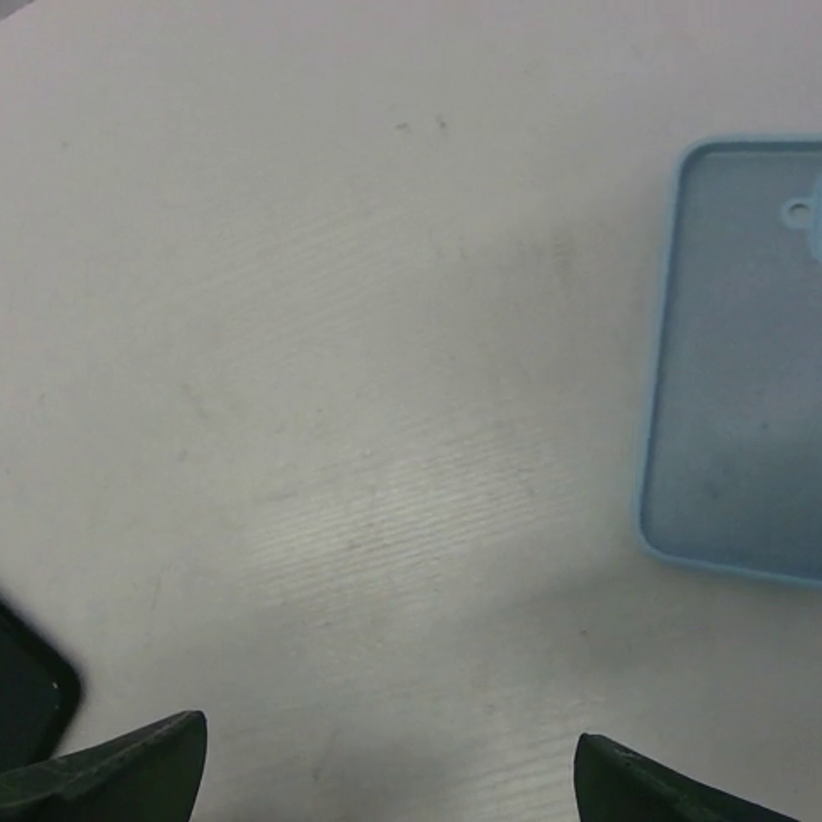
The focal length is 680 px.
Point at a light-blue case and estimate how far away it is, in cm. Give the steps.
Pixel: (785, 321)
Endpoints: (757, 576), (806, 138)
Size in the image = sqrt((806 - 757)^2 + (576 - 138)^2) = 441 px
True size: about 13.8 cm
Depth = focal length * true size / size in the image = 680 * 13.8 / 441 = 21.3 cm
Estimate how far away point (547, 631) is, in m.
0.251
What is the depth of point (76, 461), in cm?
30.6
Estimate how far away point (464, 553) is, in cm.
25.6
